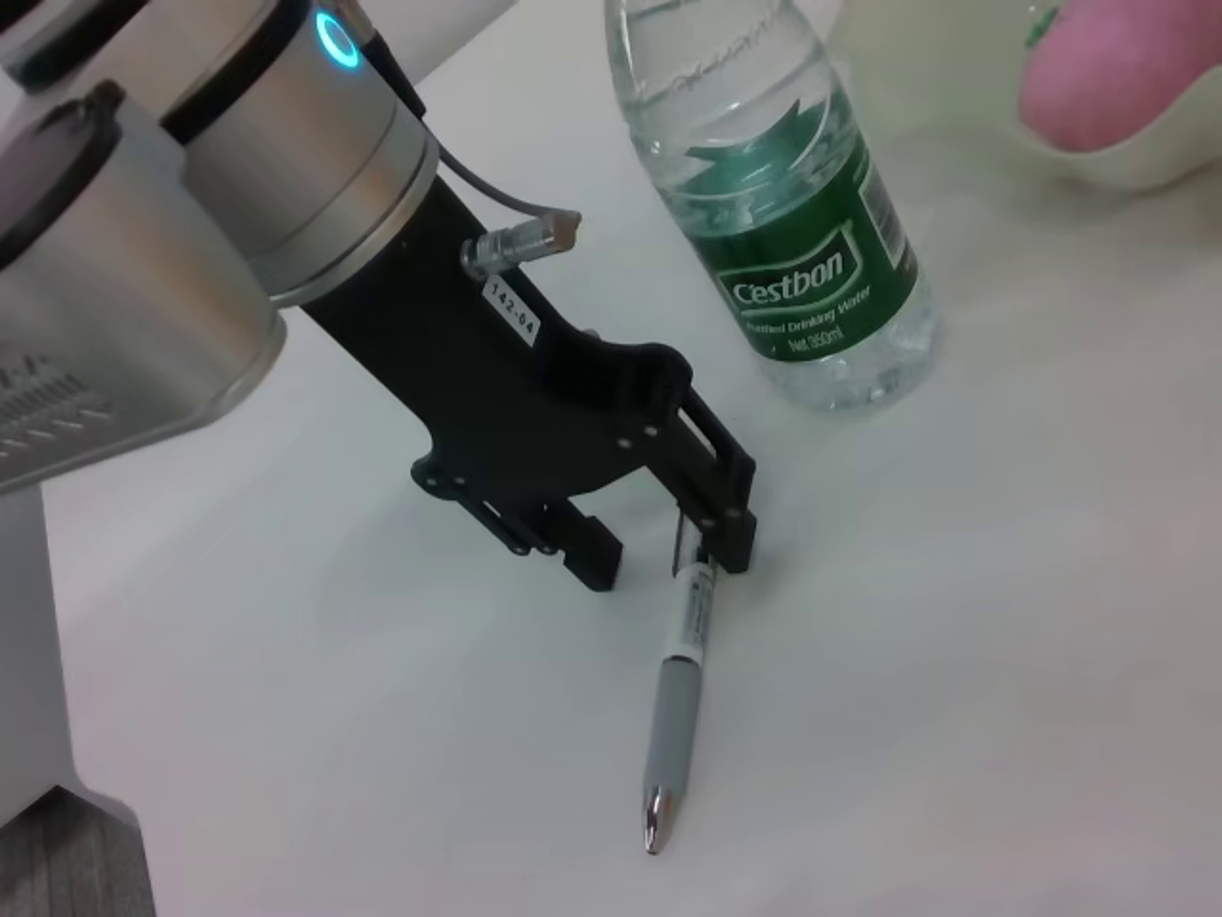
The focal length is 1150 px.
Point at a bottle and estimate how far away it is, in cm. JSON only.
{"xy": [736, 109], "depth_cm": 30.8}
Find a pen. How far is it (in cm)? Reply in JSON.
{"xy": [676, 705], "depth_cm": 32.8}
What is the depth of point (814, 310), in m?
0.34
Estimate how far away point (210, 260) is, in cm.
19.9
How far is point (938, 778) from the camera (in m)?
0.28
